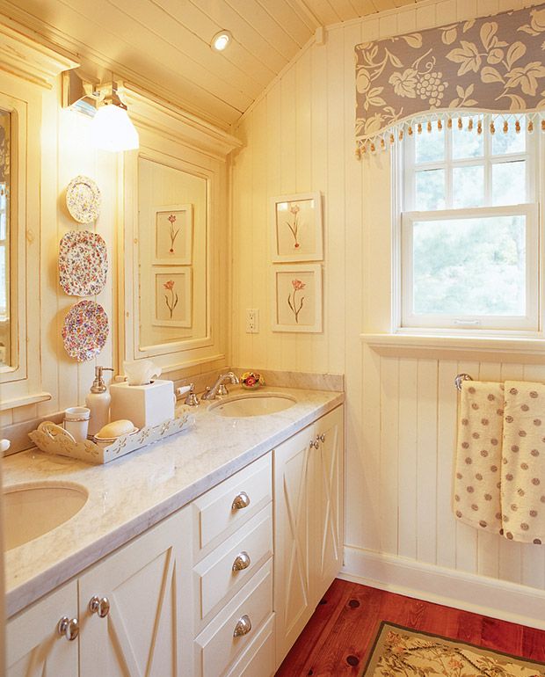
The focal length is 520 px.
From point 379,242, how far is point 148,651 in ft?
5.62

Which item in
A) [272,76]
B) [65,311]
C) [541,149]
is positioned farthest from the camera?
[272,76]

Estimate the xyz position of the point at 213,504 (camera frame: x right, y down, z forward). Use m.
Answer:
(-0.15, 0.42, 1.31)

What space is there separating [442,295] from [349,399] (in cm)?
61

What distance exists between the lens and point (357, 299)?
2.27 m

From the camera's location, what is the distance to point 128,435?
4.64ft

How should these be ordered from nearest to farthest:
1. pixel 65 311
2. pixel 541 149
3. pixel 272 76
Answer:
1. pixel 65 311
2. pixel 541 149
3. pixel 272 76

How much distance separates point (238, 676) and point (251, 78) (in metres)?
2.26

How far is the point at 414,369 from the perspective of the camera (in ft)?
7.16

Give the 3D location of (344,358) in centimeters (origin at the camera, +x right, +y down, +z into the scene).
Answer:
(32, 9, 232)

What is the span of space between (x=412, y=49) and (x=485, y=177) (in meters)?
0.59

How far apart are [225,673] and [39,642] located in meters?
0.71

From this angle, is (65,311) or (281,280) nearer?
(65,311)

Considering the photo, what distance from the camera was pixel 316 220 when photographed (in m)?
2.31

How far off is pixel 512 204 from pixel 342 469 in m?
1.32

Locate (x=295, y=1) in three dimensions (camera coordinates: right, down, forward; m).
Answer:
(0.09, -1.35, 2.07)

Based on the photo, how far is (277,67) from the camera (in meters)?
2.33

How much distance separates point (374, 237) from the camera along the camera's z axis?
2.22 meters

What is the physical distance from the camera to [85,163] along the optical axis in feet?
5.53

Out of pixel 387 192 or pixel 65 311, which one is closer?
pixel 65 311

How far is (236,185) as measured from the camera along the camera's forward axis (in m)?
2.51

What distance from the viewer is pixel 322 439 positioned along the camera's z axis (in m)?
2.04
